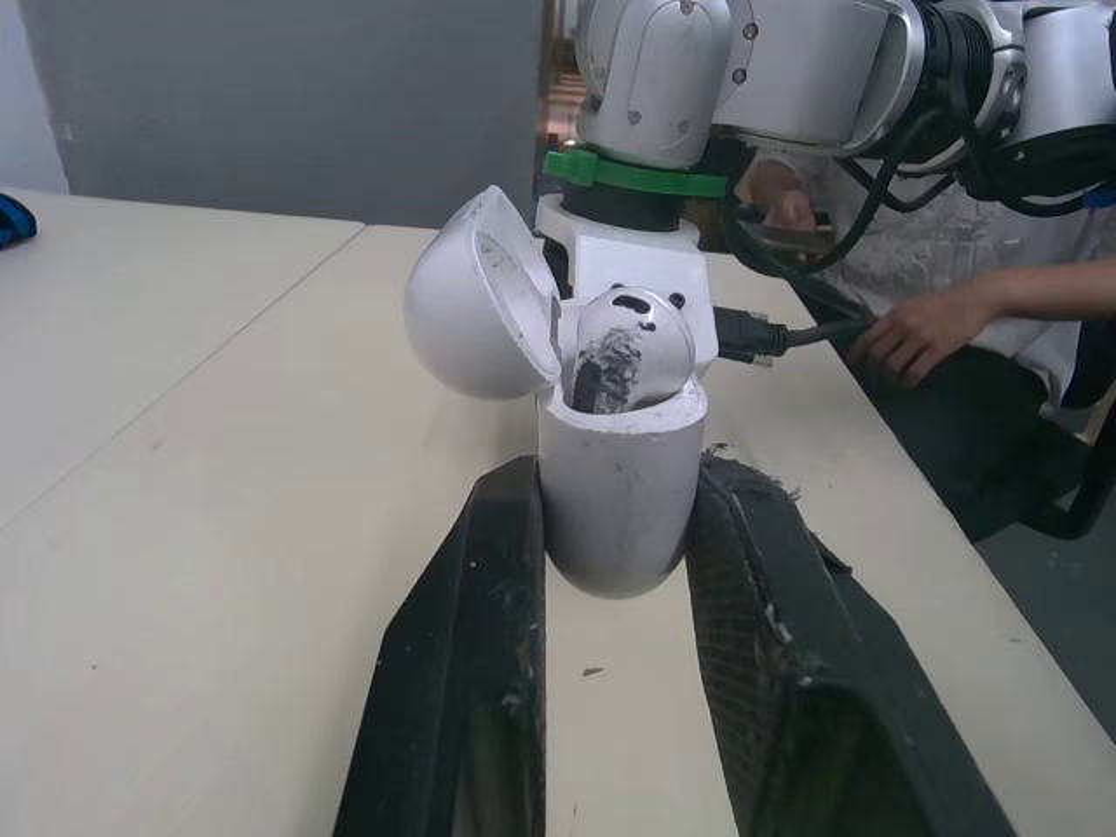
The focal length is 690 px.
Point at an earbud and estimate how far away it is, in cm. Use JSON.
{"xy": [633, 361], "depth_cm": 8.0}
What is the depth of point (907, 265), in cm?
95.4
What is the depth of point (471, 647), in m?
0.062
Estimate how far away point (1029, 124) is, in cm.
27.4
